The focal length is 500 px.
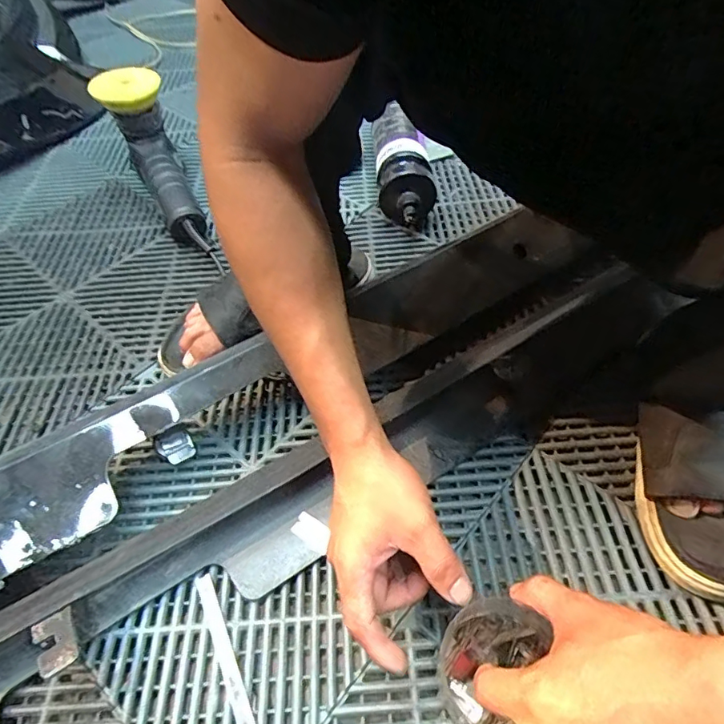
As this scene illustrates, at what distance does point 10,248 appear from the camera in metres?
0.744

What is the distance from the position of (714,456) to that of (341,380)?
1.043ft

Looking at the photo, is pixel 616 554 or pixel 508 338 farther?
pixel 508 338

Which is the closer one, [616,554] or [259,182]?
[259,182]

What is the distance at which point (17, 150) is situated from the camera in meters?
0.917

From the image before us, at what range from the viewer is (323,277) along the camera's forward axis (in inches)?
14.16

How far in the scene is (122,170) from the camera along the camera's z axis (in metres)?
0.833

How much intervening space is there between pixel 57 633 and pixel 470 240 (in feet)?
1.807

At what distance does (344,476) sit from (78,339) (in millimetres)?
455

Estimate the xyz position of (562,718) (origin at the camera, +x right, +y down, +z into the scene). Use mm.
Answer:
(102, 181, 254)

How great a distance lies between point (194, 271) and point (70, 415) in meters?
0.245

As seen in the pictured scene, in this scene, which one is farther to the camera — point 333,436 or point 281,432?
point 281,432

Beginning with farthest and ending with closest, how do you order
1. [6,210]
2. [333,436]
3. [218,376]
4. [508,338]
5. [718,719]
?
[6,210] > [508,338] > [218,376] > [333,436] > [718,719]

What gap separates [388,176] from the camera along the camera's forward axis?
0.693 meters

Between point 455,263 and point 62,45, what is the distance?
3.283 feet

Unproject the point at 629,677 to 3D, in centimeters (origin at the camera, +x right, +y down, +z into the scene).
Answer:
(13.3, 15.7, 24.9)

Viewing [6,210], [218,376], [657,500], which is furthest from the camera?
[6,210]

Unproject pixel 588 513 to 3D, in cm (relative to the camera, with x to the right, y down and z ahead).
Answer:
(20.4, 13.7, 45.1)

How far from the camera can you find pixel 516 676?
279mm

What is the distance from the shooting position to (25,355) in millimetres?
614

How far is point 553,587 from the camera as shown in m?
0.311

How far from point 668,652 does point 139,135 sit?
2.829ft

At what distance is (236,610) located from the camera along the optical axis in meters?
0.423
